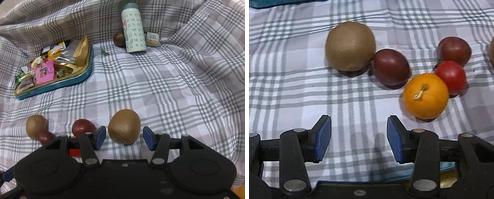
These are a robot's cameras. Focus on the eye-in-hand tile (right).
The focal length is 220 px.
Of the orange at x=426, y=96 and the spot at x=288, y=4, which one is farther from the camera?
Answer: The spot at x=288, y=4.
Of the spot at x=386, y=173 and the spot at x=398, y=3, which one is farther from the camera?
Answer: The spot at x=398, y=3.
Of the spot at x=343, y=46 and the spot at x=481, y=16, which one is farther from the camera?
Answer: The spot at x=481, y=16.
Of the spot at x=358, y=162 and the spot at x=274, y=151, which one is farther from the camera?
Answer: The spot at x=358, y=162.
